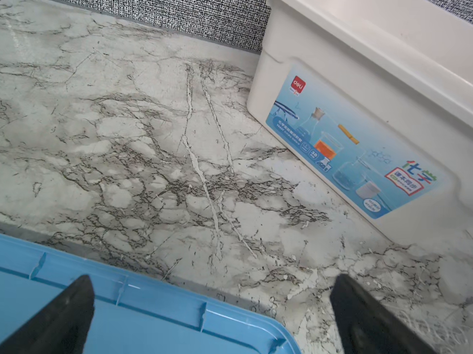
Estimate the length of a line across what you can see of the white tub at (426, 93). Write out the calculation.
Real span ≈ 26.9 cm
Opposite edges: (351, 204), (452, 14)
Apparent span = √((452 − 351)² + (204 − 14)²) = 215 px
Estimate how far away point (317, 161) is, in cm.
32.0
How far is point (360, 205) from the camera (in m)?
0.305
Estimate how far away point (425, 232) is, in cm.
26.4
